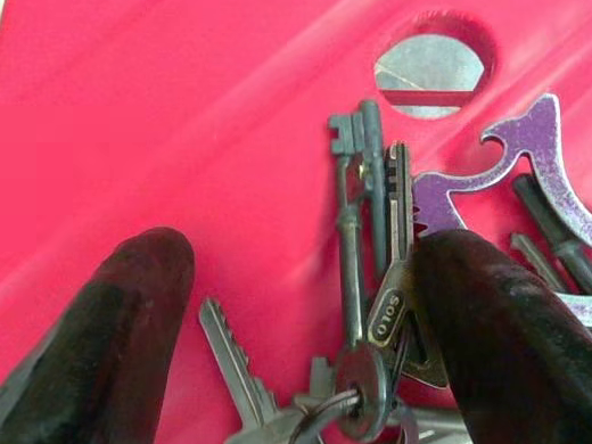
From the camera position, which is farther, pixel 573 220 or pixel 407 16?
pixel 407 16

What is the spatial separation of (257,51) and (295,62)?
0.011 meters

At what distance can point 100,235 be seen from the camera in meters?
0.118

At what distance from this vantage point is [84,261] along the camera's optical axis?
11.6 centimetres

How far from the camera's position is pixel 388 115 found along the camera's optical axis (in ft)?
0.389

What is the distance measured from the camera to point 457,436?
0.308ft

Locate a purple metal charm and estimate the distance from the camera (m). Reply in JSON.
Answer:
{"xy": [542, 177], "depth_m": 0.103}

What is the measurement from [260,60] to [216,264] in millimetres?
56

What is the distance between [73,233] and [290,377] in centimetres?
6.6

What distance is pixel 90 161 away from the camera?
122 millimetres

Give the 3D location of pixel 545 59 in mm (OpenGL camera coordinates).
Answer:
(64, 41, -118)

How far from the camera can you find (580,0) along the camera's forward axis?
0.118 metres

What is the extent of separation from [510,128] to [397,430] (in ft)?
0.240

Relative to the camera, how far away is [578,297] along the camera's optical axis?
95 mm

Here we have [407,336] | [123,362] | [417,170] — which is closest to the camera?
[123,362]

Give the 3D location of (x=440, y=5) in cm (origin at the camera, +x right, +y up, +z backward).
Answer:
(3.8, 5.7, -12.1)

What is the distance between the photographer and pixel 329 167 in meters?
0.119

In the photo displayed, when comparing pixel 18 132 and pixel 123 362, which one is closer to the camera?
pixel 123 362
